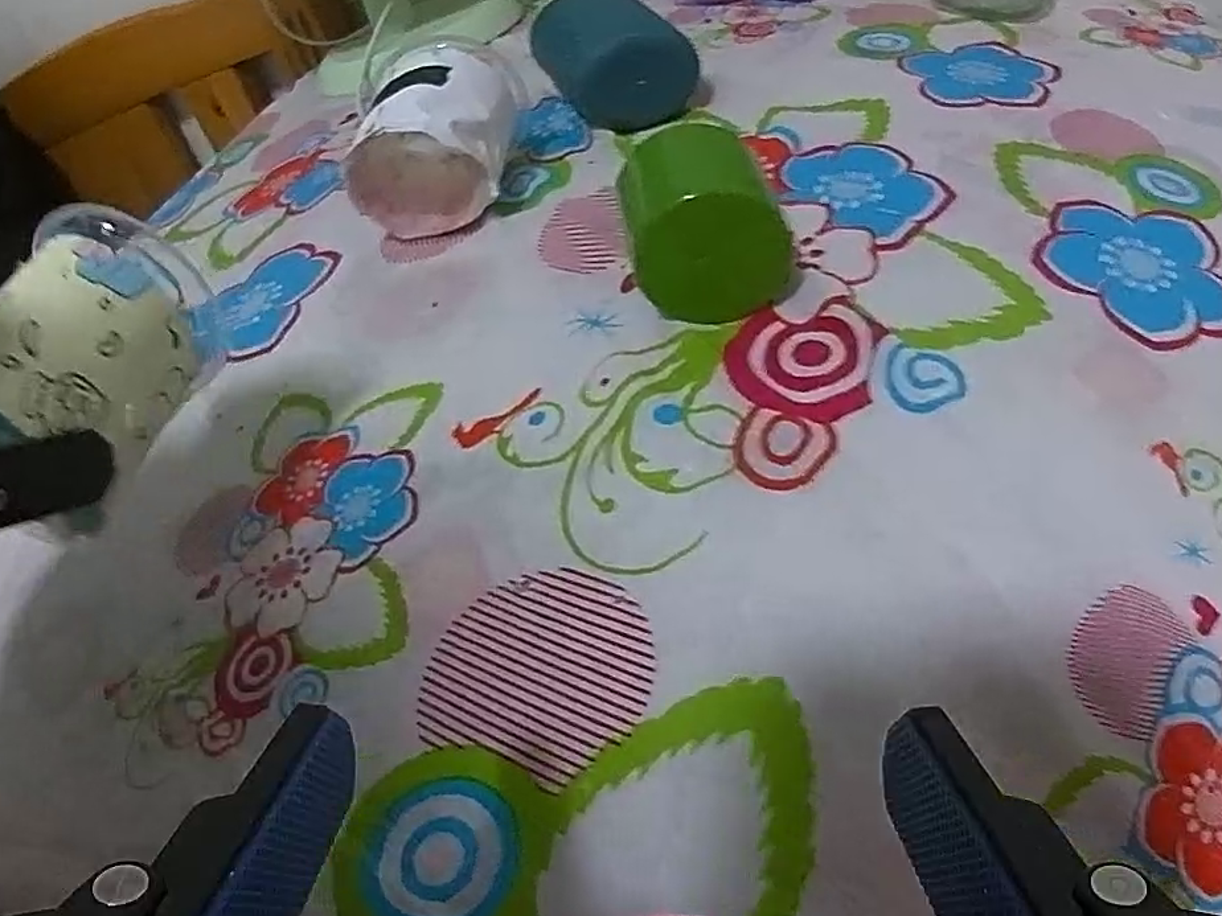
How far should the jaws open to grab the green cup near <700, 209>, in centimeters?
4.5
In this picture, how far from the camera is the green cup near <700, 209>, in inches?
8.7
